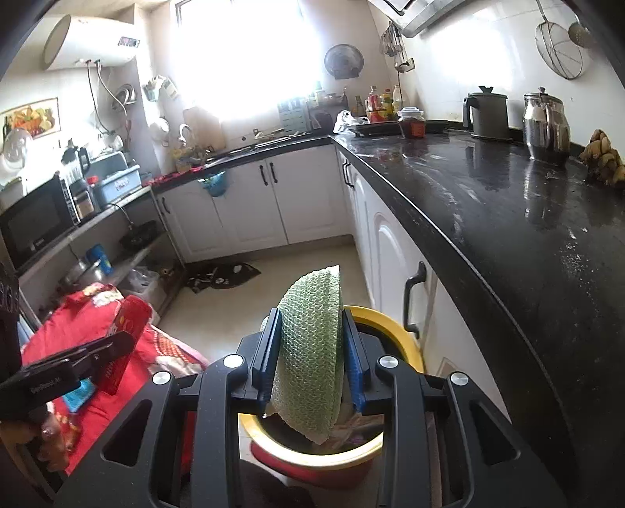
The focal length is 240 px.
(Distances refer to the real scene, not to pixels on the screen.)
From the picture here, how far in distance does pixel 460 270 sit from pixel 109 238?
1.932 meters

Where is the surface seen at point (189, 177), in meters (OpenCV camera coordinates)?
(-0.777, -0.509, 1.340)

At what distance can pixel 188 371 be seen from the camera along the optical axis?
289 mm

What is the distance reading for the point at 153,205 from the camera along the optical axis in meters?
1.421

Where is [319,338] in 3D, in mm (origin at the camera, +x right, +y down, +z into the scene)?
(4, 35, 100)

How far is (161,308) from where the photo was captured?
4.274 feet

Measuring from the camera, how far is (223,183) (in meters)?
1.319

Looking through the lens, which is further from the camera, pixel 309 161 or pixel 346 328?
pixel 309 161

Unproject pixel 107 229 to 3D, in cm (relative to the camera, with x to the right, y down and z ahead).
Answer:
(-147.2, -19.7, 125.9)

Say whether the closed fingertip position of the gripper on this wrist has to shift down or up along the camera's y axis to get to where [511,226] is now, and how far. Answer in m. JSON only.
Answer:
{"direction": "up", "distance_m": 0.056}

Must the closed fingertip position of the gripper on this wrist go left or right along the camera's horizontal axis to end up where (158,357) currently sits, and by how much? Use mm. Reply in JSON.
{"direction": "left", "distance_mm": 239}

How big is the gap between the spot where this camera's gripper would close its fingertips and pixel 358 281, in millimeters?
1161

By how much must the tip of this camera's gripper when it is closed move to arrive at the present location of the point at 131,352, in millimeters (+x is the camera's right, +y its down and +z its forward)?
(-147, 41, 13)

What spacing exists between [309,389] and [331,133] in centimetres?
152.4

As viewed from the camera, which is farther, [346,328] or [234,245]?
[234,245]

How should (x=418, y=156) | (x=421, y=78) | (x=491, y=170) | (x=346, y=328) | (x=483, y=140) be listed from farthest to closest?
(x=421, y=78)
(x=483, y=140)
(x=418, y=156)
(x=491, y=170)
(x=346, y=328)

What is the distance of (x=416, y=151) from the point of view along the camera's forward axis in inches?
15.03

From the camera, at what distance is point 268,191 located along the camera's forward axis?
1.407m

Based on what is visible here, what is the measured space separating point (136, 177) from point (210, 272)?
896mm

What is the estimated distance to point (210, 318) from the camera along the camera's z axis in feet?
4.130

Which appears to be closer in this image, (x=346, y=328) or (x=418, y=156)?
(x=346, y=328)

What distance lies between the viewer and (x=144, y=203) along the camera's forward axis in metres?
1.408

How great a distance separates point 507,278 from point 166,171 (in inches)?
84.84

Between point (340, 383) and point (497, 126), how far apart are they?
31.17 inches

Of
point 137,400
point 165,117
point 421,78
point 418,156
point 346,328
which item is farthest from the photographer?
point 165,117

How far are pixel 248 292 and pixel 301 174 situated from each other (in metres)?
0.769

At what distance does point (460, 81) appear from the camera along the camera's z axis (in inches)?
25.94
